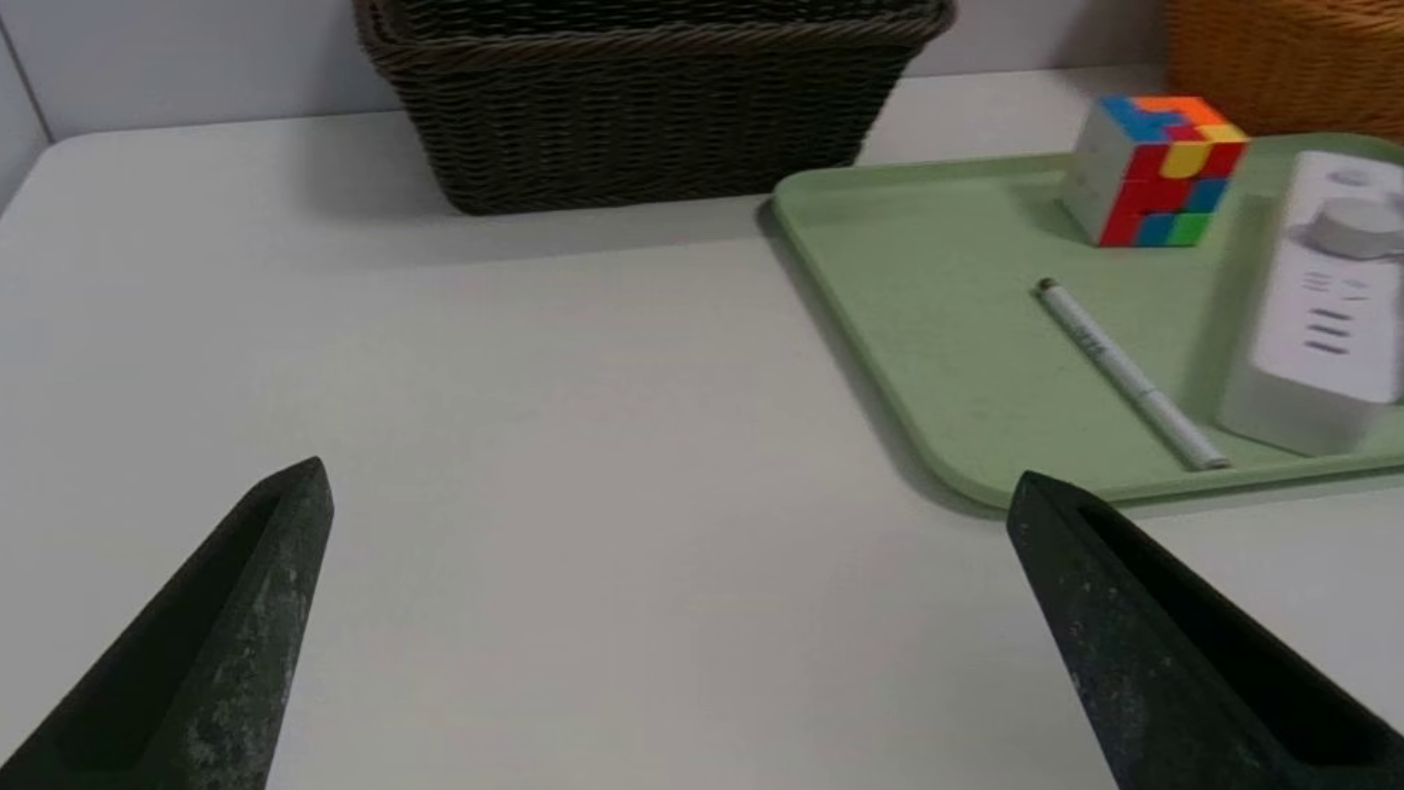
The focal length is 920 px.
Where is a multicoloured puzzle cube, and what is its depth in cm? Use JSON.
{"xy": [1158, 154], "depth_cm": 43.2}
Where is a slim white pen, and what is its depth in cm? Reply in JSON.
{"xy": [1177, 429], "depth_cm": 35.3}
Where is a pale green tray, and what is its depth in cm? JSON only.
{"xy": [931, 239], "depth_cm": 47.2}
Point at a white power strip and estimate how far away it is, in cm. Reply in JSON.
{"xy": [1316, 375], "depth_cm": 33.6}
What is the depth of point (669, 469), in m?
0.353
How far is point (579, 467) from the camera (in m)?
0.356
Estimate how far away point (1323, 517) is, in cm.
32.8
